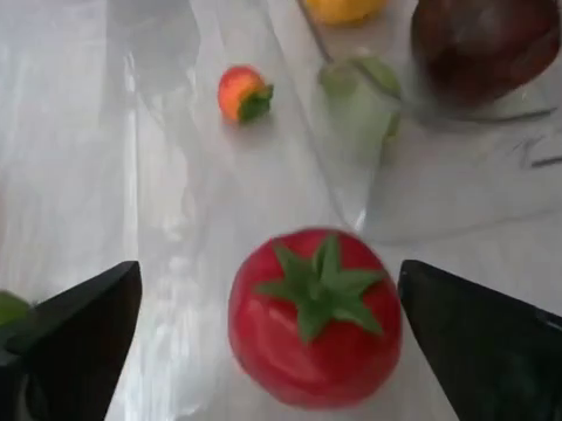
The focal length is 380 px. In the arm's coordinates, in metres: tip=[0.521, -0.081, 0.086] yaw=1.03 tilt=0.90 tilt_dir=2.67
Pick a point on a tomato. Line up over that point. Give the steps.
Tomato: at (317, 316)
Going straight down, the gripper lands at: (271, 295)
Error right in the image ≈ 0.014 m
Error up in the image ≈ -0.007 m
Image right, in the arm's axes = (cos(yaw), sin(yaw)) = (cos(1.03), sin(1.03)) = (0.515, 0.857)
Image up, in the arm's axes = (-sin(yaw), cos(yaw)) = (-0.857, 0.515)
Move = error right × image right + error up × image up = 0.014 × (0.515, 0.857) + (-0.007) × (-0.857, 0.515) = (0.013, 0.008) m
Target = tip + move = (0.521, -0.081) + (0.013, 0.008) = (0.534, -0.073) m
Length of the move = √(0.013² + 0.008²) = 0.015 m
Already lined up (within 0.02 m)? 0.015 < 0.02, so yes
